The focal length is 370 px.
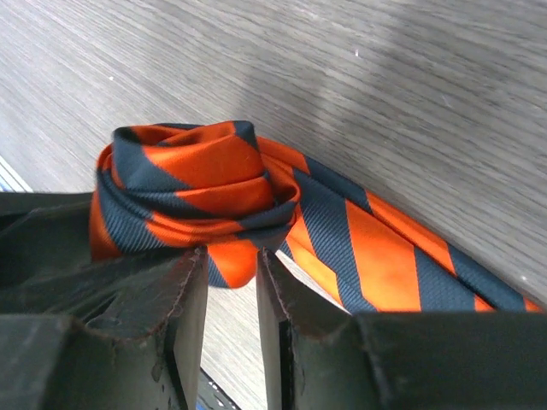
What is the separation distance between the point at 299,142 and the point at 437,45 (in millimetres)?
64

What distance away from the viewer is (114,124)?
0.253m

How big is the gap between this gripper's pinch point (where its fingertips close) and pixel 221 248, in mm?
6

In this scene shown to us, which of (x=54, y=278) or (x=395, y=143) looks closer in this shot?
(x=54, y=278)

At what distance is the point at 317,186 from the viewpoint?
6.15 inches

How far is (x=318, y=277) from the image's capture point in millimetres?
178

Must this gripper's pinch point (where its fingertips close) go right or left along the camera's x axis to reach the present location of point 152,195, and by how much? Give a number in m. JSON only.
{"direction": "left", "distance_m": 0.024}

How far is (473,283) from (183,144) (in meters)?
0.114

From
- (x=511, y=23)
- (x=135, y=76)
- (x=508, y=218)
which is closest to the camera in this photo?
(x=511, y=23)

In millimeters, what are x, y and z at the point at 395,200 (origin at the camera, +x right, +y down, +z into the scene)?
(47, -2, 150)

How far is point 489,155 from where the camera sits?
12.4 centimetres

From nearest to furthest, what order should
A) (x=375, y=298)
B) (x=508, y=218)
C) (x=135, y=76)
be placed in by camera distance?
1. (x=508, y=218)
2. (x=375, y=298)
3. (x=135, y=76)

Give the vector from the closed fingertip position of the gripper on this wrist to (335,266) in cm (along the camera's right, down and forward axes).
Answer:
(4.4, 0.7, 1.5)

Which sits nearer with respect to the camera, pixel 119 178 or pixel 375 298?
pixel 119 178

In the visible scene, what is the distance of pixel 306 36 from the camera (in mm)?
144

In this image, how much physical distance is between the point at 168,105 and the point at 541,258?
184 mm

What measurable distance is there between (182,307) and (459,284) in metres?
0.104

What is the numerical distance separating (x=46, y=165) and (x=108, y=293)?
31.1 cm

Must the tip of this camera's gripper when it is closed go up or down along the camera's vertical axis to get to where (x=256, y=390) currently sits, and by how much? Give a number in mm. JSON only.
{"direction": "down", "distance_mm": 123}

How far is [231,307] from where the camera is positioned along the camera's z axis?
0.841 ft

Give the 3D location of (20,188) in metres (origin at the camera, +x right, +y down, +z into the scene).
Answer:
(-0.330, -0.022, 0.451)

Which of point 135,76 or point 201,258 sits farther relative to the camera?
point 135,76

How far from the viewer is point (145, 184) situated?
122 mm

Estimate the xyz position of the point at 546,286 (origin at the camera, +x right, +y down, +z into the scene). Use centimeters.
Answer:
(9.0, 2.7, 13.0)

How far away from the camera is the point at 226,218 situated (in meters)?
0.135

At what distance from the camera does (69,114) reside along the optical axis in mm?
289

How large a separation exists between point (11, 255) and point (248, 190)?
9.9 centimetres
